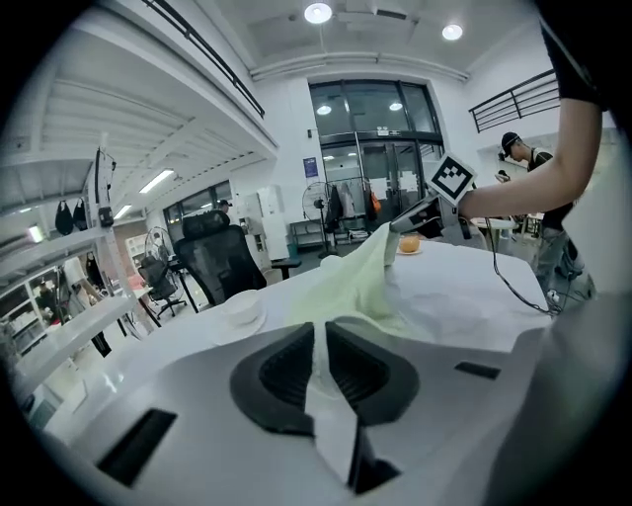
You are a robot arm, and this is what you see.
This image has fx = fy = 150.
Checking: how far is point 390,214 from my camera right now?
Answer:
Approx. 3440 mm.
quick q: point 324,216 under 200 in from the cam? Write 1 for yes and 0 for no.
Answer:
1
